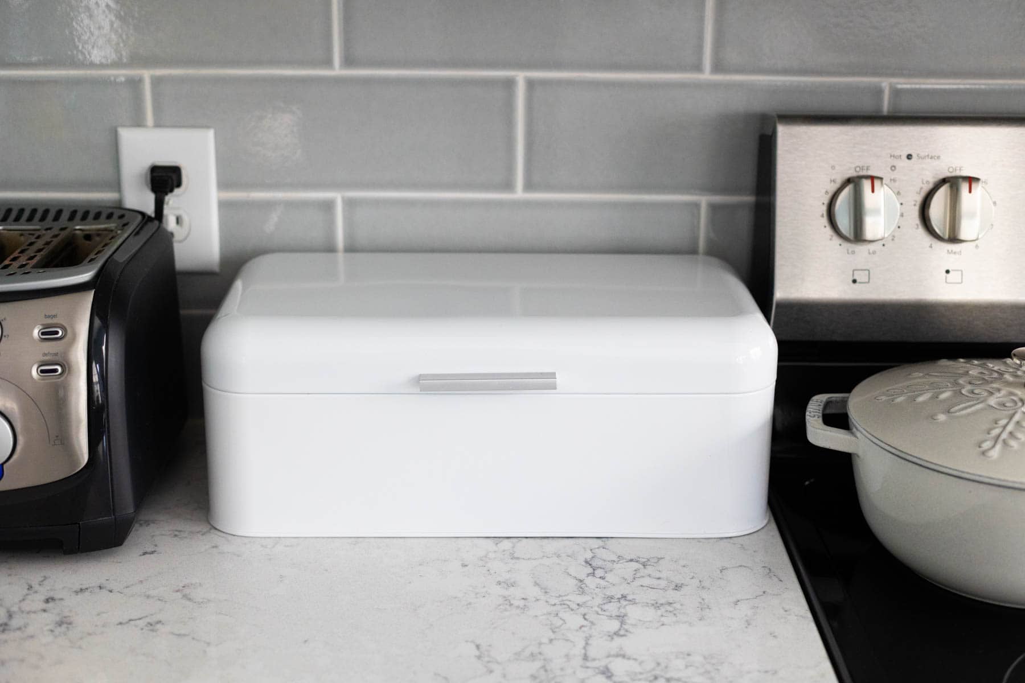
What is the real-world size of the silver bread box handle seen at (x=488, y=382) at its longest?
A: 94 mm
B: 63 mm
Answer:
A
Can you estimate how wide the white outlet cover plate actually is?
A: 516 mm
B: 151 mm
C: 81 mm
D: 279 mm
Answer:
C
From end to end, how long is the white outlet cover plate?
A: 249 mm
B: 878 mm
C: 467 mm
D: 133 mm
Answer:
D
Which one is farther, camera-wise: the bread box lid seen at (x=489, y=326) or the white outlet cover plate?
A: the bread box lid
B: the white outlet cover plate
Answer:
B
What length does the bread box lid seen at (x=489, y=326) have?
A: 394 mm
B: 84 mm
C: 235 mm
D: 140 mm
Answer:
A
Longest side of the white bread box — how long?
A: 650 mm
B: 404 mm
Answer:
B
